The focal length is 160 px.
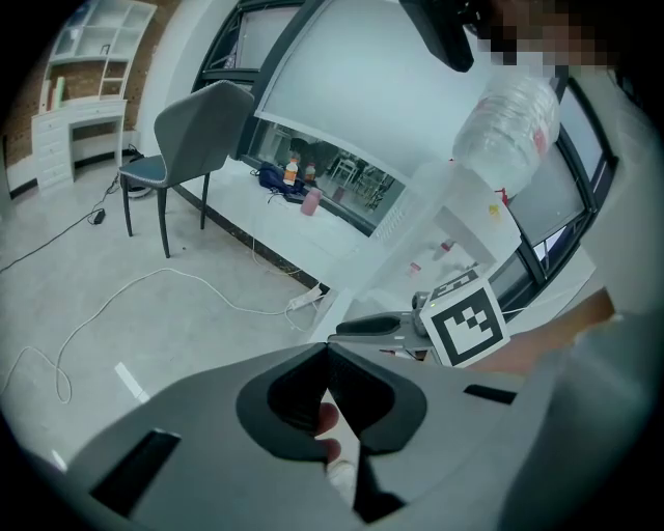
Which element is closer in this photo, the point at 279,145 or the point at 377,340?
the point at 377,340

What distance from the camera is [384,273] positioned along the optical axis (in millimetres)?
399

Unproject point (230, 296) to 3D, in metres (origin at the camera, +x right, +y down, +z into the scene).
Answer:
(-0.483, 0.150, 0.688)

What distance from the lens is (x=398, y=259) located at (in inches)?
15.67

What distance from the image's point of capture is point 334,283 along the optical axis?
2.896ft

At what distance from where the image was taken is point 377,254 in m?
0.467

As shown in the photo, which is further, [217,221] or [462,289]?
[217,221]

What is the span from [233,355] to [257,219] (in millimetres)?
705

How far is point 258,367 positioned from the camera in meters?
0.064

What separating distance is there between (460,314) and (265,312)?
768 millimetres

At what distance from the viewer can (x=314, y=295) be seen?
87.1cm

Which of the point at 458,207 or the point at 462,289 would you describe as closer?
the point at 462,289

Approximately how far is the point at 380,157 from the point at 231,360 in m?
1.263

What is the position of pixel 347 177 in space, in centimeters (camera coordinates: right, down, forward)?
(12.0, -61.0, 100.0)

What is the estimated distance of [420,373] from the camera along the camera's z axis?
0.056 metres

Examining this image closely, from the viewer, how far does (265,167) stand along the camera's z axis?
32.40 inches

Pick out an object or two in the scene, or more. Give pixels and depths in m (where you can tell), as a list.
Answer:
- grey chair (192, 141)
- power strip (308, 299): 0.848 m
- dispenser (436, 224): 0.311 m

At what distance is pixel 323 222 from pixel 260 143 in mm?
955
